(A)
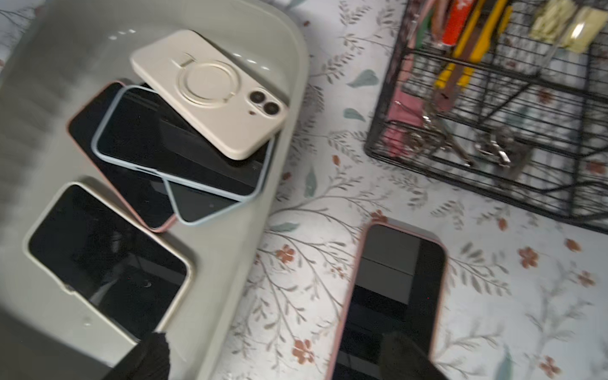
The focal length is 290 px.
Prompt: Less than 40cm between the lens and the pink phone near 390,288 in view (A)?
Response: yes

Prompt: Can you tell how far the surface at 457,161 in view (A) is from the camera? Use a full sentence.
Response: The image puts the surface at 457,161 in view (A) at a depth of 28.5cm.

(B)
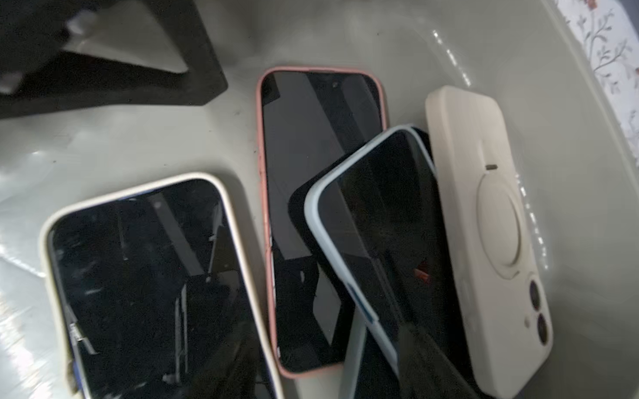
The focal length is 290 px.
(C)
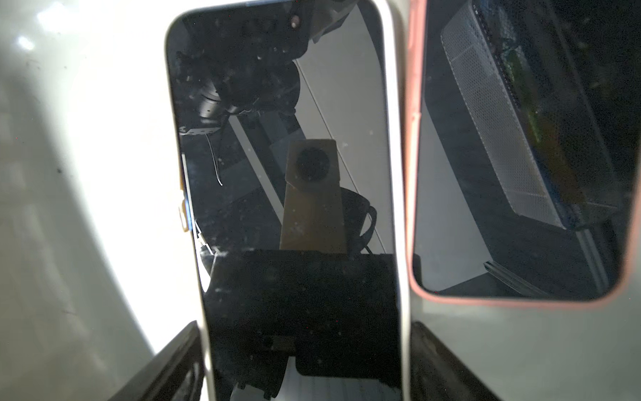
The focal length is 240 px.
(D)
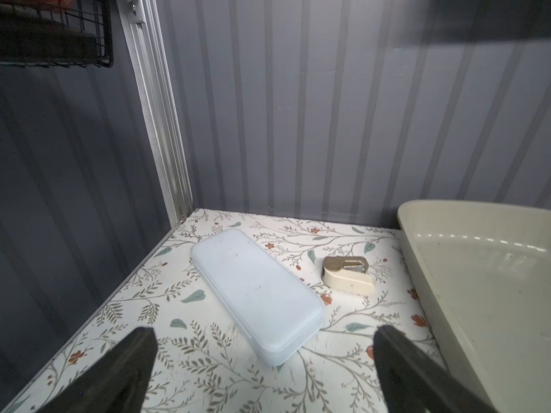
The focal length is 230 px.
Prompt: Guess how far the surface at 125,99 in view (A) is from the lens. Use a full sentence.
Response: The distance from the camera to the surface at 125,99 in view (A) is 25.4cm.

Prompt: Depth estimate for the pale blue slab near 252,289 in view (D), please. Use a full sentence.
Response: Judging by eye, the pale blue slab near 252,289 in view (D) is 28.1cm from the camera.

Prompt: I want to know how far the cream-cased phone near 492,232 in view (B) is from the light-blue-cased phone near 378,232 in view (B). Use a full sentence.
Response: The light-blue-cased phone near 378,232 in view (B) lies at a distance from the cream-cased phone near 492,232 in view (B) of about 7.2cm.

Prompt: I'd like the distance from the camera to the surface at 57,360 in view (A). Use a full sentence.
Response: In camera coordinates, the surface at 57,360 in view (A) has a depth of 22.7cm.

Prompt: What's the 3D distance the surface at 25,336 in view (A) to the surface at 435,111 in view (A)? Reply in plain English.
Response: Straight-line distance, the surface at 25,336 in view (A) to the surface at 435,111 in view (A): 41.7cm.

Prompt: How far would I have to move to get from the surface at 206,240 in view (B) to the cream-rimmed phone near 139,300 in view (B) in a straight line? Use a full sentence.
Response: A straight line from the surface at 206,240 in view (B) to the cream-rimmed phone near 139,300 in view (B) would be 3.5cm long.

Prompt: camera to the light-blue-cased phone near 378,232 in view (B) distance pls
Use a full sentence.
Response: The image puts the light-blue-cased phone near 378,232 in view (B) at a depth of 13.8cm.

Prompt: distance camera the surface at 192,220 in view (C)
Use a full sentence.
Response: From the lens, the surface at 192,220 in view (C) is about 8.8cm away.

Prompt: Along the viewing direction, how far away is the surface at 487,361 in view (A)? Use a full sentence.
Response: The camera is separated from the surface at 487,361 in view (A) by 25.0cm.

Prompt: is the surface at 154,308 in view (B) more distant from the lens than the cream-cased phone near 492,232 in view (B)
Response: no

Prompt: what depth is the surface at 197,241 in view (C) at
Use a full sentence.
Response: The scene depth at the surface at 197,241 in view (C) is 8.9cm.

